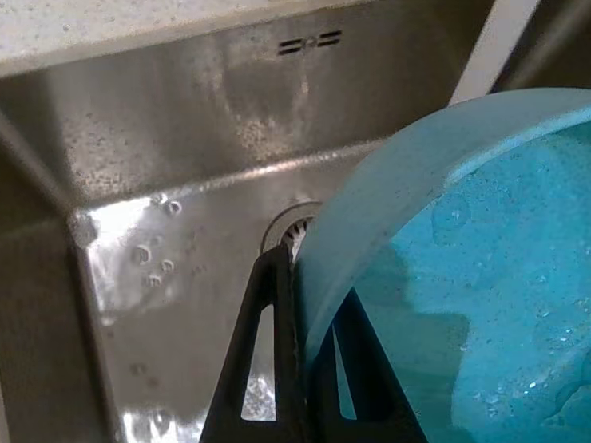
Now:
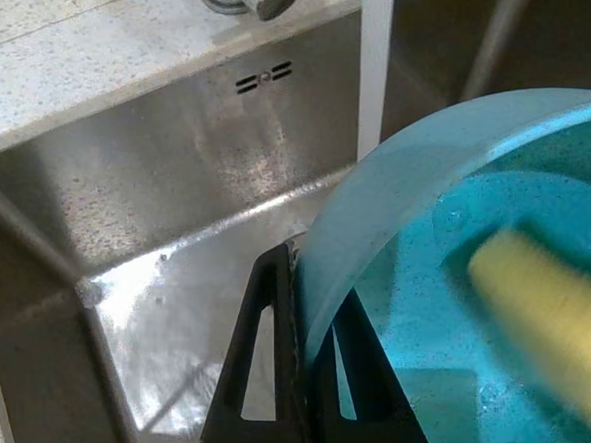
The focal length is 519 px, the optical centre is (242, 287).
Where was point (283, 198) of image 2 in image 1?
[296, 162]
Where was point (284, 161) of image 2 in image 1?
[307, 128]
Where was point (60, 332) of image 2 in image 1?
[50, 272]
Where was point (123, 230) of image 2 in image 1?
[127, 169]
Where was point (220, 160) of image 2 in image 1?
[243, 116]
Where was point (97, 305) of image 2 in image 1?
[87, 241]
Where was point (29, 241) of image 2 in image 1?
[28, 169]
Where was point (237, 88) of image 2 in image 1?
[279, 49]
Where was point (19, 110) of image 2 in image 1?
[39, 31]
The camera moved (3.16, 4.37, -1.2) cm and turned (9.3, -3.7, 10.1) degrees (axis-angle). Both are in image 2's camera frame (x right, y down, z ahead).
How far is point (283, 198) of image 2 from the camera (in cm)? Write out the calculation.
In image 1: (296, 162)
Lens distortion: small
Corrected for the turn = (296, 162) rotated by (-9.3, 3.7, -10.1) degrees = (313, 237)
Parallax in y = 237 - 198 = 39 px
Pixels from centre = 237 - 287 = -50 px
Depth = (focal length * move down - pixels from centre * move ahead) / parallax = (519 * 4.37 - (-50) * (-1.2)) / 39 = (2268.03 - 60) / 39 = 2208.03 / 39 = 56.6 cm
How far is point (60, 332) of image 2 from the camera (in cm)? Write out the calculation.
In image 1: (50, 272)
Lens distortion: small
Corrected for the turn = (50, 272) rotated by (-9.3, 3.7, -10.1) degrees = (93, 387)
Parallax in y = 387 - 332 = 55 px
Pixels from centre = 387 - 287 = 100 px
Depth = (focal length * move down - pixels from centre * move ahead) / parallax = (519 * 4.37 - 100 * (-1.2)) / 55 = (2268.03 - (-120)) / 55 = 2388.03 / 55 = 43.4 cm
